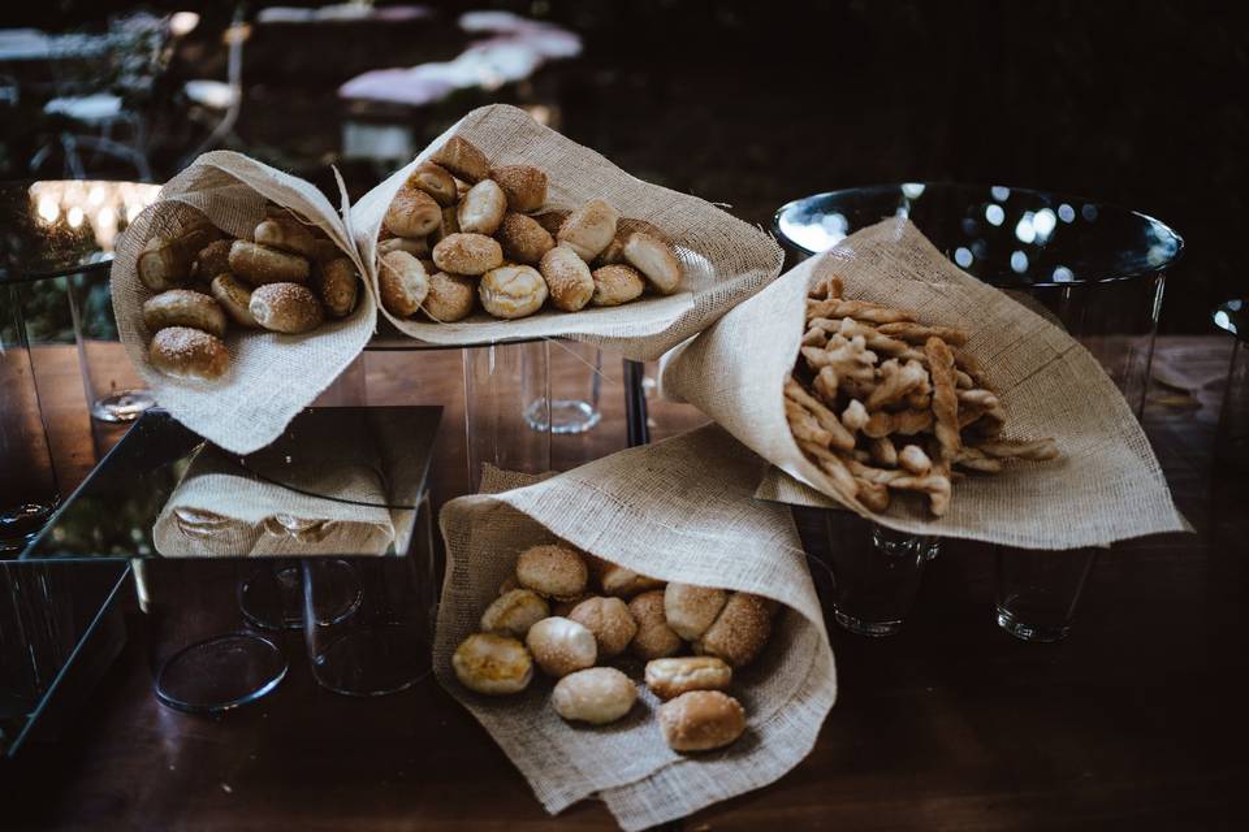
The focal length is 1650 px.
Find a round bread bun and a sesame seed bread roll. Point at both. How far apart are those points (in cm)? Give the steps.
Round bread bun: pixel (593, 696), depth ≈ 107.6 cm
Sesame seed bread roll: pixel (189, 354), depth ≈ 113.6 cm
Gap in the image plane ≈ 35.9 cm
Depth gap = 113.6 - 107.6 = 6.0 cm
Total distance = sqrt(gap in the image plane^2 + depth gap^2) = sqrt(35.9^2 + 6.0^2) = 36.4 cm
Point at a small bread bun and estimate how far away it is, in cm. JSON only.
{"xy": [687, 675], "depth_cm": 109.1}
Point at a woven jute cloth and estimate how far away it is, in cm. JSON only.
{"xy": [1012, 363], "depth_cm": 124.4}
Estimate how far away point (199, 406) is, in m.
1.120
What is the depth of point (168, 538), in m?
1.064
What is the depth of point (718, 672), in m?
1.093
